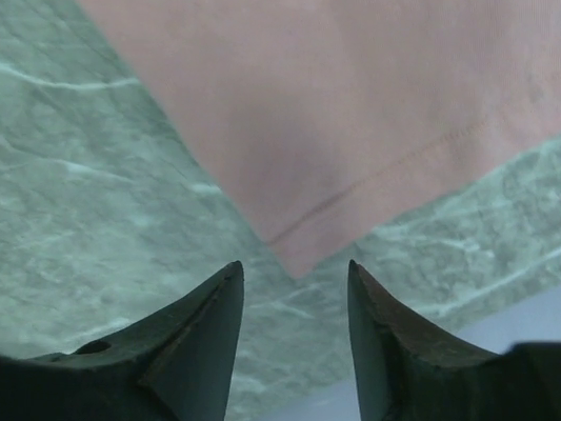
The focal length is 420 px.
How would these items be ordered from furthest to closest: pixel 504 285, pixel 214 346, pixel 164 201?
pixel 504 285 → pixel 164 201 → pixel 214 346

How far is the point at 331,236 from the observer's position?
186 millimetres

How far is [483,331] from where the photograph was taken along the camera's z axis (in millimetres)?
274

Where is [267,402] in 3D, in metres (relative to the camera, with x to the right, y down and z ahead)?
(-0.009, 0.133, 0.284)

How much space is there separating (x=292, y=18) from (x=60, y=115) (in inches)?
3.16

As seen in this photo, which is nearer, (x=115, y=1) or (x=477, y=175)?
(x=115, y=1)

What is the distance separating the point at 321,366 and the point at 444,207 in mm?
137

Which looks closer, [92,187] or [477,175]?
[92,187]

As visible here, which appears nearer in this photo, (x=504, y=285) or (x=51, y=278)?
(x=51, y=278)

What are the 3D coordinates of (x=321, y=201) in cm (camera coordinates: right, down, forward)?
(1.8, -0.4, 17.5)

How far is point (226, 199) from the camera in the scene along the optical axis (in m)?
0.170

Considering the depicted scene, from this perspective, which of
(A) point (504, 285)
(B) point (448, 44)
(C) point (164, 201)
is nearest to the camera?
(B) point (448, 44)

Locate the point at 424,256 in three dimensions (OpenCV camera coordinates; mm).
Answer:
(76, 24, 214)

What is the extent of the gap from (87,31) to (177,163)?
0.165 ft

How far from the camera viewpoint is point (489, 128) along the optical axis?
167mm

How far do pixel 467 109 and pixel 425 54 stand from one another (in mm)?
32

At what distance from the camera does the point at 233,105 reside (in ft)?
0.472

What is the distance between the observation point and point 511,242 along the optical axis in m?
0.221

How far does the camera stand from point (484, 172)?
182 millimetres

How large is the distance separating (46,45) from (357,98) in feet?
0.323

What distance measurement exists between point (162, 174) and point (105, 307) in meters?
0.081

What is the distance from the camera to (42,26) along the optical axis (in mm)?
122

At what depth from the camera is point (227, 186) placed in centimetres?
16.5
